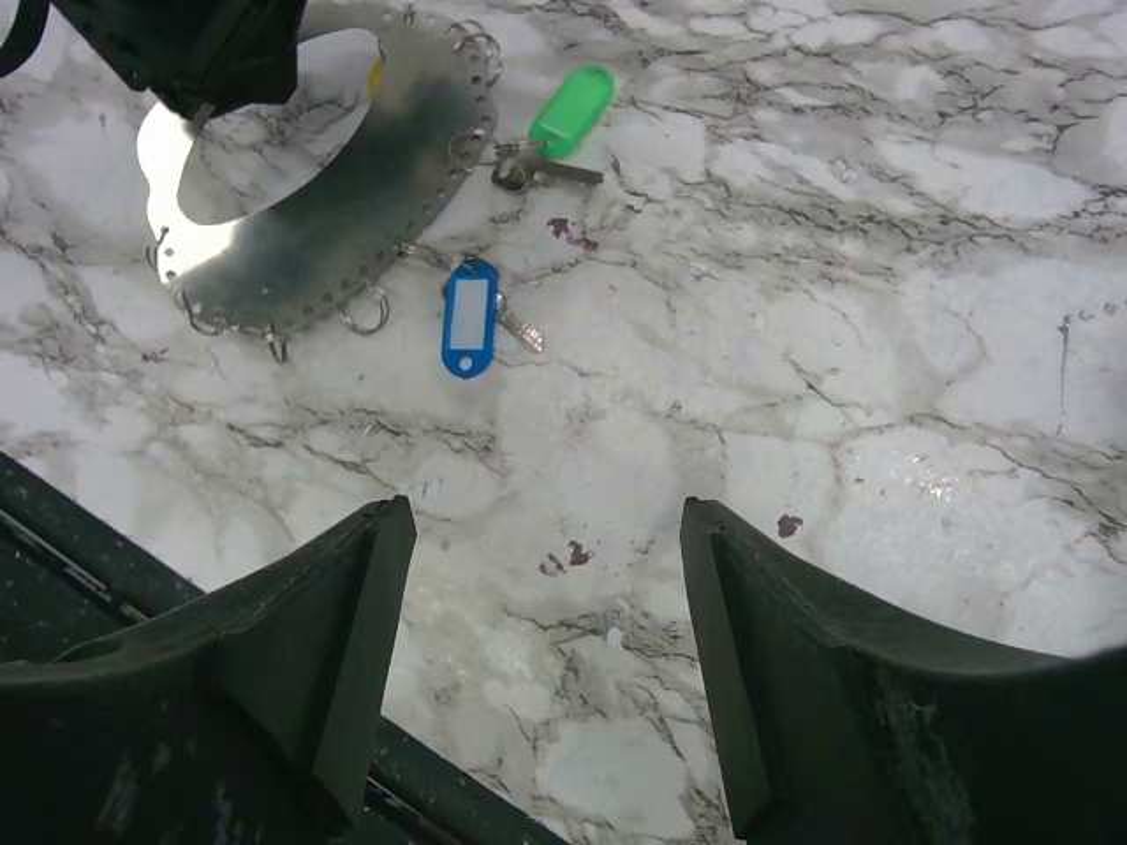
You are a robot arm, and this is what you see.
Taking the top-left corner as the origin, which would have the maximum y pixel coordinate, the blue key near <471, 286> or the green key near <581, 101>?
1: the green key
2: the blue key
2
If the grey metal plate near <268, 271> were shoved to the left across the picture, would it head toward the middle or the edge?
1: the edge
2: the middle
1
